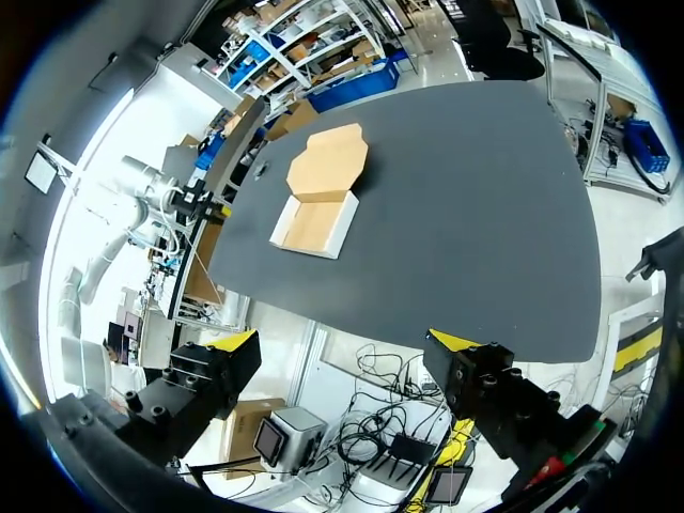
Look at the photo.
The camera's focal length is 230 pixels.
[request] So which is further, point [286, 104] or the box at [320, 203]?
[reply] point [286, 104]
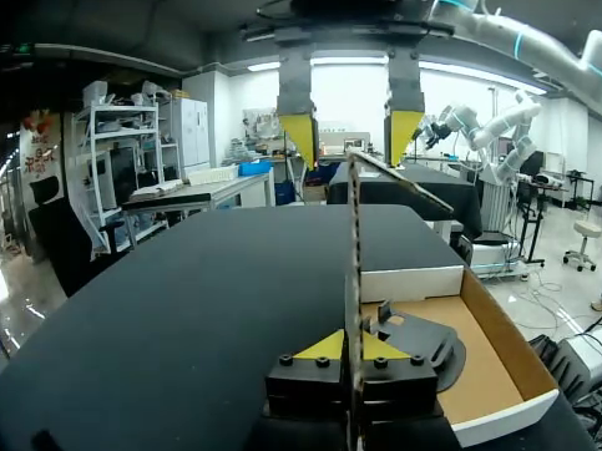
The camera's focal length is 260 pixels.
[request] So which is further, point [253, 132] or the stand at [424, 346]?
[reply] point [253, 132]
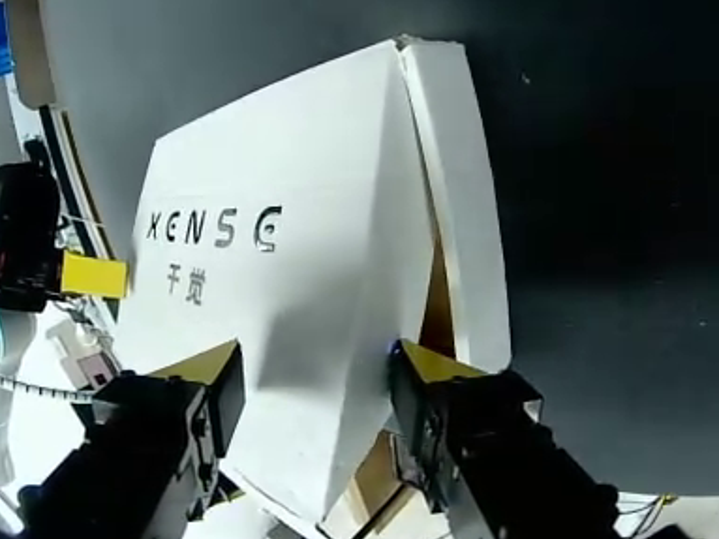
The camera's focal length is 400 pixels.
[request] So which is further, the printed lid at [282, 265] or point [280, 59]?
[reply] point [280, 59]
